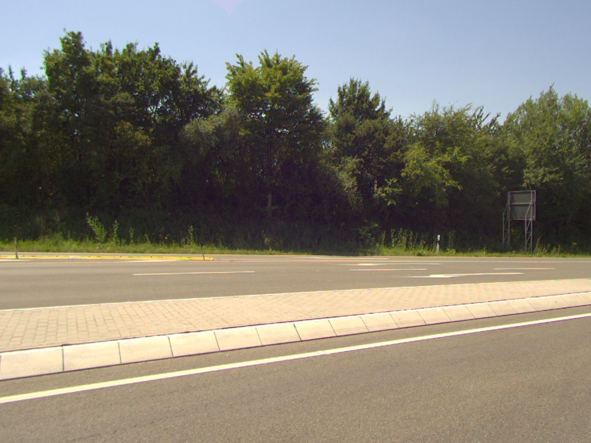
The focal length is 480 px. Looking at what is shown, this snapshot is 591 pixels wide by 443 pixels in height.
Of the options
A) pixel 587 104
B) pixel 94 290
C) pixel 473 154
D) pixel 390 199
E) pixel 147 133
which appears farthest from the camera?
pixel 587 104

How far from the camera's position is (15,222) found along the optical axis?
918 inches

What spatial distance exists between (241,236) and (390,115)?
15788 mm

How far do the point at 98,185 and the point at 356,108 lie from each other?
18264 millimetres

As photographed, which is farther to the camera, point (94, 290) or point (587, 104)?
point (587, 104)

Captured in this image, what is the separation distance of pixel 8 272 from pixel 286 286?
6.25 metres

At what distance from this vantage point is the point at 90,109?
25108 mm

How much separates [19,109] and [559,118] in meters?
38.5

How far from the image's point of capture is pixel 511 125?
128 ft

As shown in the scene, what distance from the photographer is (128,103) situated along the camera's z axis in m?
25.9

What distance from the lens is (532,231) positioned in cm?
3578

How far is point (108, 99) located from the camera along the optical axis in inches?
999

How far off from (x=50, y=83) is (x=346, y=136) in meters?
17.7

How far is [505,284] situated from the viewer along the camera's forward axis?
9.04 metres

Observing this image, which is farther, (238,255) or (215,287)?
(238,255)

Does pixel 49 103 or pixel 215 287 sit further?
pixel 49 103

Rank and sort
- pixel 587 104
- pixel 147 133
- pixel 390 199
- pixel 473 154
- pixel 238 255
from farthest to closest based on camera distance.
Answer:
pixel 587 104
pixel 473 154
pixel 390 199
pixel 147 133
pixel 238 255

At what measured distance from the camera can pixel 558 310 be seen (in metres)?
7.44

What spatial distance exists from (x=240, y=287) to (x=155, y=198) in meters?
19.4

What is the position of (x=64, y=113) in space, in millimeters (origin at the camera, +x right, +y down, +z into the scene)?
(-12045, -5405, 24928)

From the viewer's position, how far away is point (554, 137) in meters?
33.8

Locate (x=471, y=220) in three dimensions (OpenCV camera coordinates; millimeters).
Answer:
(12913, -91, 35098)

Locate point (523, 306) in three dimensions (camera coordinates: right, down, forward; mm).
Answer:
(3698, 1330, 7761)
